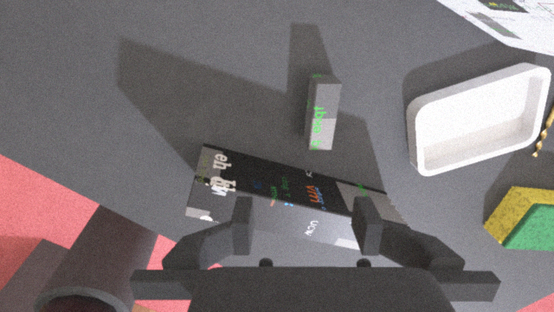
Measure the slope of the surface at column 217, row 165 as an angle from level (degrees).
90
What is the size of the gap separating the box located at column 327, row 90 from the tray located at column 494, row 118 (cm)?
6.4
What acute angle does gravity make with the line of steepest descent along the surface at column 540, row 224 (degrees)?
90
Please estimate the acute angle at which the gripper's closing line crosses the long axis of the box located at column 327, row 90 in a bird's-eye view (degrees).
87
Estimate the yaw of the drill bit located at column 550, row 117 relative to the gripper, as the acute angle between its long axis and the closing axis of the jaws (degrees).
84
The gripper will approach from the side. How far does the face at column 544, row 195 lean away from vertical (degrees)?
0
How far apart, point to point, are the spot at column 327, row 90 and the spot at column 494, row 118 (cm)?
15.5
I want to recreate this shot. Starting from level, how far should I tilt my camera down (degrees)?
59
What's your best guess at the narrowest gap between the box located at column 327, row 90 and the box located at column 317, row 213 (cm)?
2.9
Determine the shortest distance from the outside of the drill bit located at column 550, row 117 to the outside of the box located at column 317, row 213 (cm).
13.7
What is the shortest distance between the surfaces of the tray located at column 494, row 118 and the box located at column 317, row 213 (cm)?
3.4
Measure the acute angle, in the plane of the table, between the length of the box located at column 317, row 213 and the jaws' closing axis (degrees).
21
